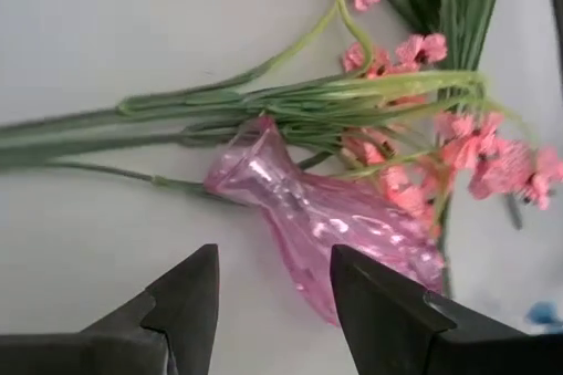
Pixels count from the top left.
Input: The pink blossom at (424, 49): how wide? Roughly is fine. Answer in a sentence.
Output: It's about 15 mm across.
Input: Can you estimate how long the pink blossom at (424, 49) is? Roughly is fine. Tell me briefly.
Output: 27 mm end to end.
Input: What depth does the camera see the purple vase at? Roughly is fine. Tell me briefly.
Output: Depth: 133 mm.
